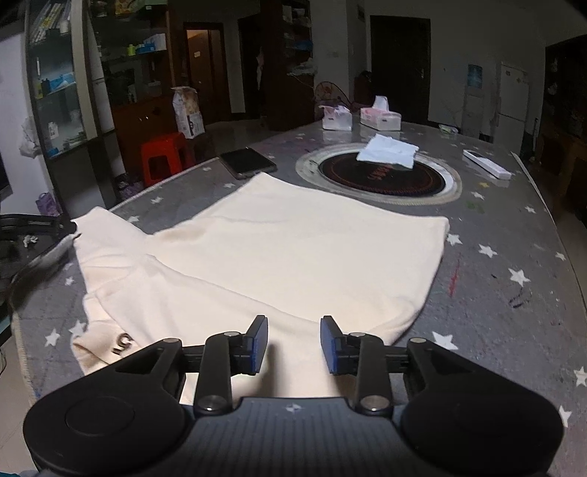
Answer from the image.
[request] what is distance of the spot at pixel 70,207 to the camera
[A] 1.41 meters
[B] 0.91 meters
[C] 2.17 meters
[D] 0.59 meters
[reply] [A] 1.41 meters
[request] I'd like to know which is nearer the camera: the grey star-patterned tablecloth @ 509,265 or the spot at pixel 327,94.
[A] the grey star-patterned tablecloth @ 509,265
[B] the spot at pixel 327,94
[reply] [A] the grey star-patterned tablecloth @ 509,265
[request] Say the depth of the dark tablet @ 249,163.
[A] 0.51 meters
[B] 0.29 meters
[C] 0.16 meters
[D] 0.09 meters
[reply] [A] 0.51 meters
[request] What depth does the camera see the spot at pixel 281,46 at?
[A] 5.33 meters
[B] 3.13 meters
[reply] [B] 3.13 meters
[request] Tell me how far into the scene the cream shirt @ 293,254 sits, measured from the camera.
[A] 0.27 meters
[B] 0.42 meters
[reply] [A] 0.27 meters
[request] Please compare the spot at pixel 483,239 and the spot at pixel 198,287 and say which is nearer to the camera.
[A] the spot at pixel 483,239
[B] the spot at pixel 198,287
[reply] [B] the spot at pixel 198,287
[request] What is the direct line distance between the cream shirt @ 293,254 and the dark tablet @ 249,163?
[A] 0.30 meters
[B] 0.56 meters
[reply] [A] 0.30 meters
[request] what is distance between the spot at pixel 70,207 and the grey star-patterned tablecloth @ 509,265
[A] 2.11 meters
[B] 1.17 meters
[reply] [A] 2.11 meters
